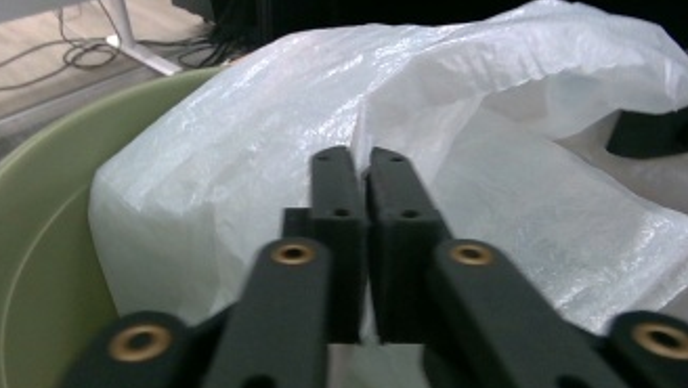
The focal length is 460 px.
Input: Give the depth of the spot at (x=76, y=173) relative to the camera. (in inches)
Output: 7.8 inches
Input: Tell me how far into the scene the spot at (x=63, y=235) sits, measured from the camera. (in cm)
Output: 19.2 centimeters
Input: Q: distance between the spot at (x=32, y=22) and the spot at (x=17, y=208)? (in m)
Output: 2.543 meters
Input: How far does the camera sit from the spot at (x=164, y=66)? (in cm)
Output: 186.1 centimeters
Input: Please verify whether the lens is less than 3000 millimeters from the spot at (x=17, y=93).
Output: Yes
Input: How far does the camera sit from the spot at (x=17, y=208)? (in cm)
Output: 16.9 centimeters
